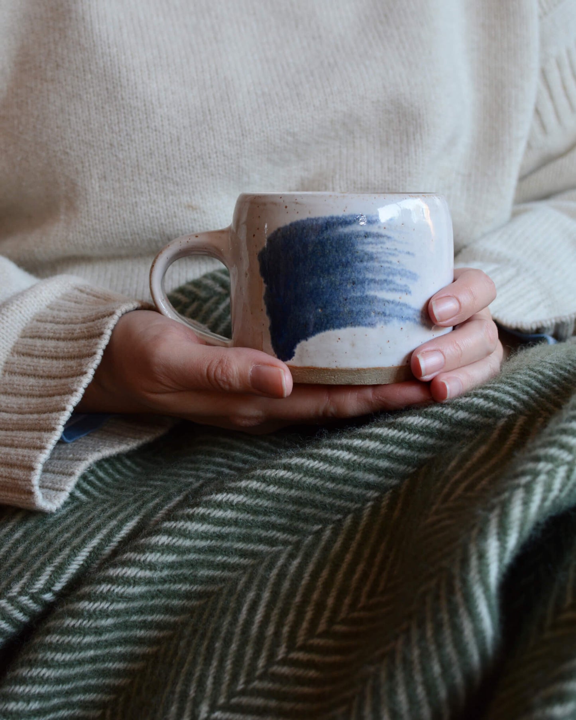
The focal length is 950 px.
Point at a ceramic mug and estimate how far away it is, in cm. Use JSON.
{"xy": [327, 281], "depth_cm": 37.0}
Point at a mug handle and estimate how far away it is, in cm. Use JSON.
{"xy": [180, 251], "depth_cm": 42.1}
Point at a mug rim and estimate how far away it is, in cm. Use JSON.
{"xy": [338, 194], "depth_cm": 36.6}
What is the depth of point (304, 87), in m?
0.560
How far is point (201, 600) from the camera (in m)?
0.355
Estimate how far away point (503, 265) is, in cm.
55.6
